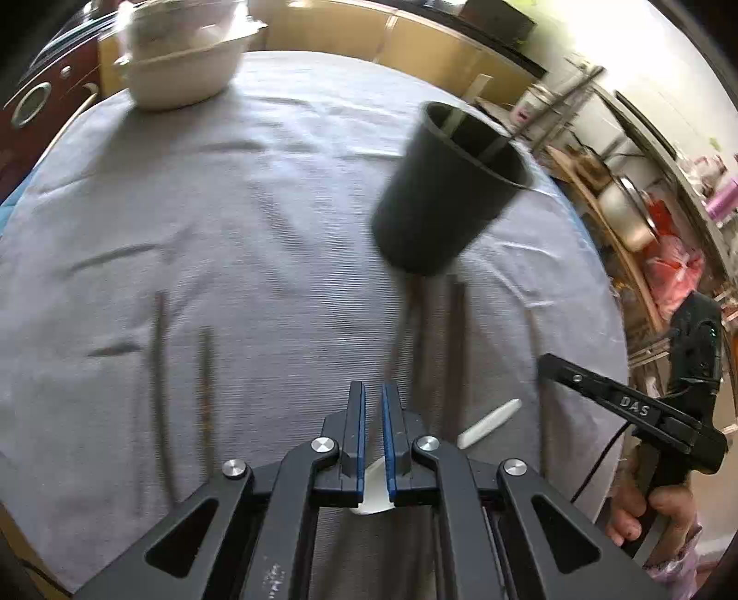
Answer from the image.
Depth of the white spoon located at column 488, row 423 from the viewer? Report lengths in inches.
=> 7.0 in
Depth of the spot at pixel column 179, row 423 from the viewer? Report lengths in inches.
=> 4.9 in
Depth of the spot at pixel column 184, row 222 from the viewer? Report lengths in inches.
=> 6.6 in
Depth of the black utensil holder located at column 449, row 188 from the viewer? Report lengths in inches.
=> 5.5 in
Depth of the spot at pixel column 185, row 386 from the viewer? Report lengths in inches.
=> 5.2 in
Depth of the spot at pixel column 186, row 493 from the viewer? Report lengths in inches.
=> 4.3 in
